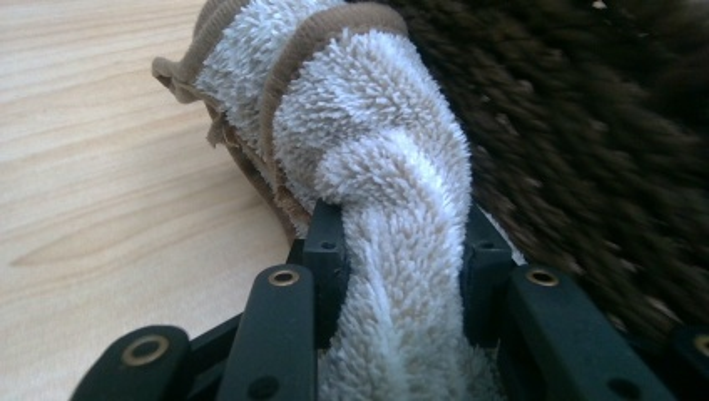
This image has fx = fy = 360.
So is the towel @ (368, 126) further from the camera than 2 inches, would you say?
yes
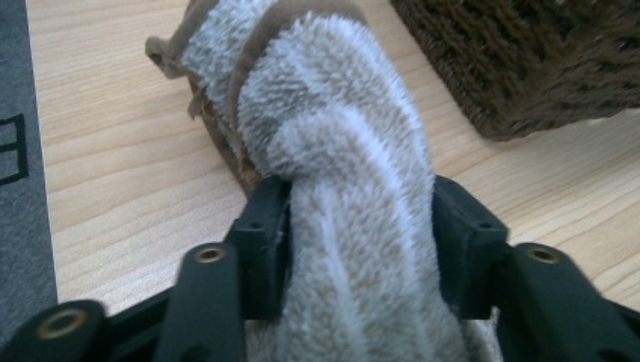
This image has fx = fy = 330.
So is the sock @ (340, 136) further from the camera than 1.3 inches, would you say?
yes
